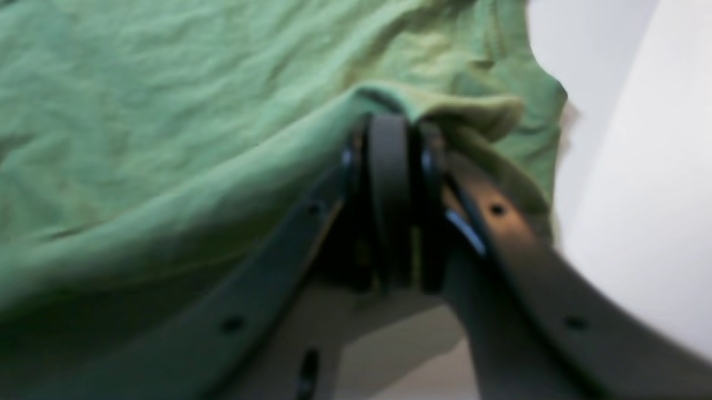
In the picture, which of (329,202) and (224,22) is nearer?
(329,202)

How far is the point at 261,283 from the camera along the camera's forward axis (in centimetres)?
6.9

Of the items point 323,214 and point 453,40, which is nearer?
point 323,214

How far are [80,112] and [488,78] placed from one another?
0.23m

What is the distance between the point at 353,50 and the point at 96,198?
0.16 metres

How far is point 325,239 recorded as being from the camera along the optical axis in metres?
0.08

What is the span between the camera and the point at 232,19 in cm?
26.8

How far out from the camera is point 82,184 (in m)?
0.24

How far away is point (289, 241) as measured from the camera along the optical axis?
79mm

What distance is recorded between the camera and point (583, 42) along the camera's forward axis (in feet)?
0.88

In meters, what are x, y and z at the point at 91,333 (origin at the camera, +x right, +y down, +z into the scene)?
(-0.123, 0.062, 0.220)

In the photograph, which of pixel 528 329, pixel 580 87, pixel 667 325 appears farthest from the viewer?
pixel 580 87

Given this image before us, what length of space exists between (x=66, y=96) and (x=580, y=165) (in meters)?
0.30

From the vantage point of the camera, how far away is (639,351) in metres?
0.05

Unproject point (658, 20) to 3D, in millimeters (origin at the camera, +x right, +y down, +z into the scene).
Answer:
(215, -127, 269)

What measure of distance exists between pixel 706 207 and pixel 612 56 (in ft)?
0.37

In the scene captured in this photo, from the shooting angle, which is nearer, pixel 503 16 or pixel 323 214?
pixel 323 214

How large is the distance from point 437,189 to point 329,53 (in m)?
0.19

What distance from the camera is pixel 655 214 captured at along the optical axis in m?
0.23

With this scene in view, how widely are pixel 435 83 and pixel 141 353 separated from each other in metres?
0.22

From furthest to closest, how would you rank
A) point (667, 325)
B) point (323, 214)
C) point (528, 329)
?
point (667, 325), point (323, 214), point (528, 329)

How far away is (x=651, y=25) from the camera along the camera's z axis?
26.9 centimetres

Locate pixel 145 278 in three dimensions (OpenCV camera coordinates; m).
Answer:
(-0.098, 0.037, 0.217)
